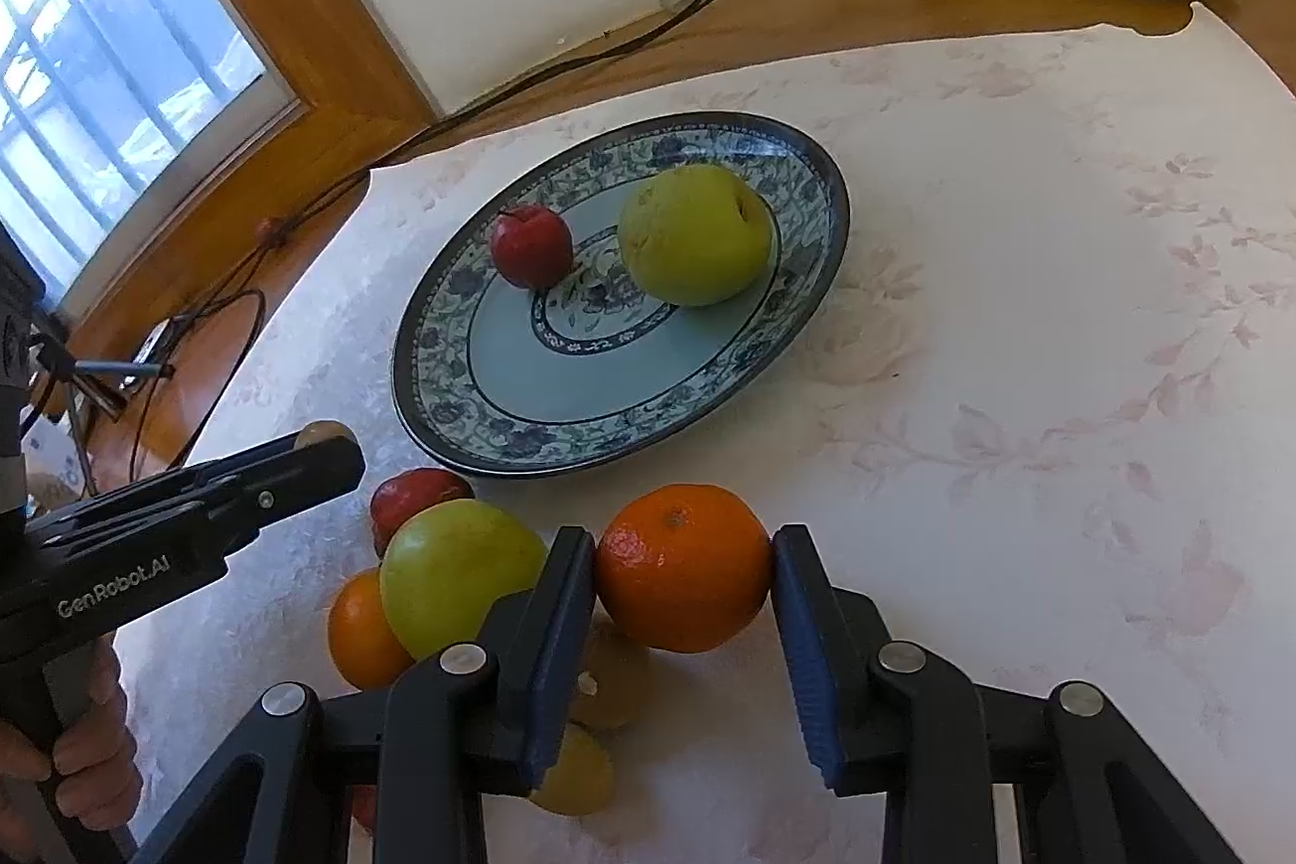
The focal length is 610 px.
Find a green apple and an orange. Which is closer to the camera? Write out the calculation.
Green apple: at (693, 227), depth ≈ 16.7 cm
Orange: at (682, 559), depth ≈ 10.8 cm
Comparison: 10.8 < 16.7
Closer: orange
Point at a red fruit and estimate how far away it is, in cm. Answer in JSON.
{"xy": [400, 497], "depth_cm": 16.0}
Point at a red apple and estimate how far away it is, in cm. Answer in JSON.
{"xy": [533, 249], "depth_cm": 21.6}
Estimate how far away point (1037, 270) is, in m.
0.160
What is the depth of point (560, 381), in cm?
19.9
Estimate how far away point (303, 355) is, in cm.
29.6
